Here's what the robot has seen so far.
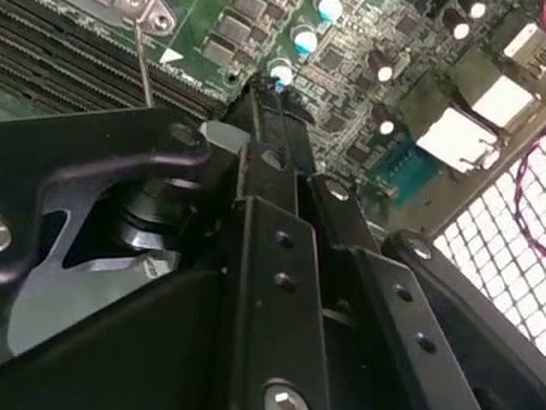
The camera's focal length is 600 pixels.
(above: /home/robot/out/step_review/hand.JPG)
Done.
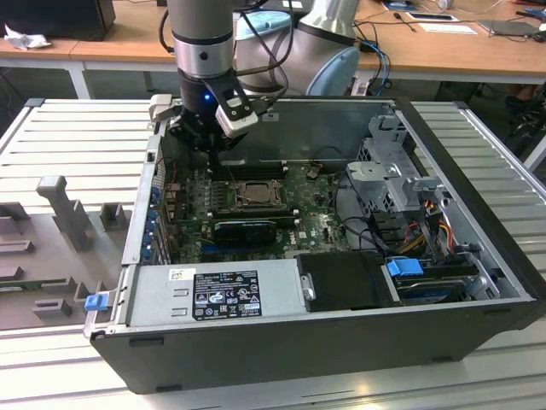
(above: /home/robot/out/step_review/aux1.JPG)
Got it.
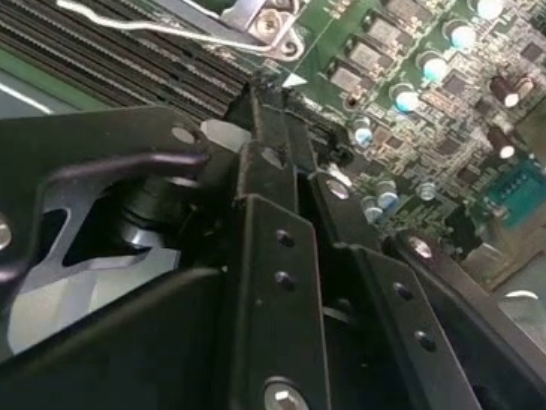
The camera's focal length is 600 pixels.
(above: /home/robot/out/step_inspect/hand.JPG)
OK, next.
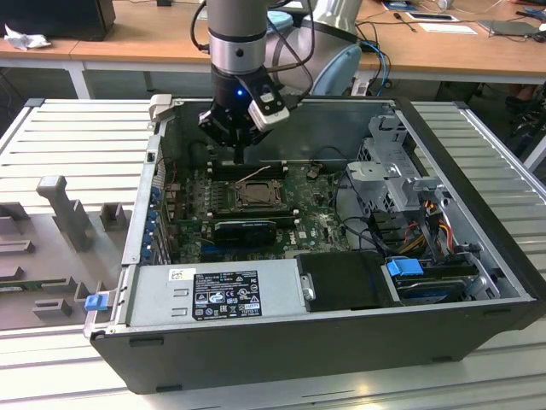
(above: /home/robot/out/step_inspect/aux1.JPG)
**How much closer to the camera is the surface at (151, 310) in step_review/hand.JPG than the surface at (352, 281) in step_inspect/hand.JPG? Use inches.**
0.9 inches

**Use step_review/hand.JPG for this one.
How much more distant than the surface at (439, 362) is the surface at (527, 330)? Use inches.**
3.3 inches

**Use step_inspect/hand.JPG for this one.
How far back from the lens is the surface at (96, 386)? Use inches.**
2.5 inches

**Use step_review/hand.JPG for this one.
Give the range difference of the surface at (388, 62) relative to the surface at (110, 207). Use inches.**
4.0 inches

